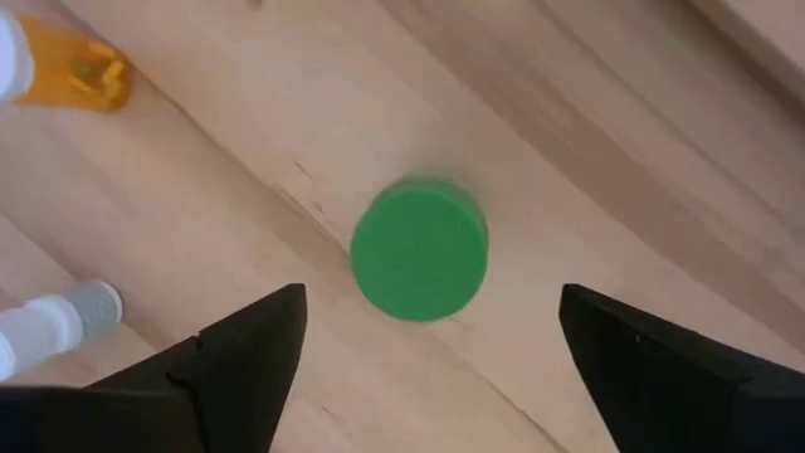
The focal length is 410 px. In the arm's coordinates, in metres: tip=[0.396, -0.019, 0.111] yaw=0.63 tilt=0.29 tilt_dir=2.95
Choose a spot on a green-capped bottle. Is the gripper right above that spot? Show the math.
Green-capped bottle: at (419, 249)
Going straight down, the gripper lands at: (446, 278)
Offset right in the picture ≈ -0.009 m
Offset up in the picture ≈ 0.010 m
Picture right, in the arm's axes = (cos(yaw), sin(yaw)) = (cos(0.63), sin(0.63)) = (0.808, 0.589)
Picture up, in the arm's axes = (-sin(yaw), cos(yaw)) = (-0.589, 0.808)
Move = offset right × picture right + offset up × picture up = -0.009 × (0.808, 0.589) + 0.010 × (-0.589, 0.808) = (-0.013, 0.003) m
New position = tip + move = (0.396, -0.019) + (-0.013, 0.003) = (0.383, -0.016) m
Length of the move = √((-0.013)² + 0.003²) = 0.013 m
Lined up (within 0.02 m)? 0.013 < 0.02, so yes
